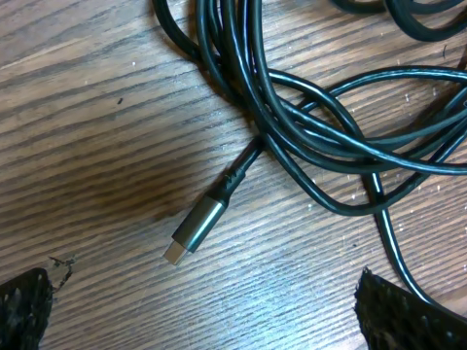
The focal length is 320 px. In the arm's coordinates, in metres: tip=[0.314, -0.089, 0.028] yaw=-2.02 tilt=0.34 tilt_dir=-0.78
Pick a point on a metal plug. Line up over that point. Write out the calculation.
Metal plug: at (198, 226)
Where the gripper would land: (195, 243)
Error right in the picture ≈ 0.000 m
Error up in the picture ≈ 0.012 m
Picture right, in the arm's axes = (cos(yaw), sin(yaw)) = (cos(-2.02), sin(-2.02)) = (-0.434, -0.901)
Picture up, in the arm's axes = (-sin(yaw), cos(yaw)) = (0.901, -0.434)
Move = error right × picture right + error up × picture up = 0.000 × (-0.434, -0.901) + 0.012 × (0.901, -0.434) = (0.011, -0.005) m
New position = tip + move = (0.314, -0.089) + (0.011, -0.005) = (0.325, -0.094) m
Distance to move = √(0.011² + (-0.005)²) = 0.012 m
Lined up before moving (within 0.02 m)? 0.012 < 0.02, so yes
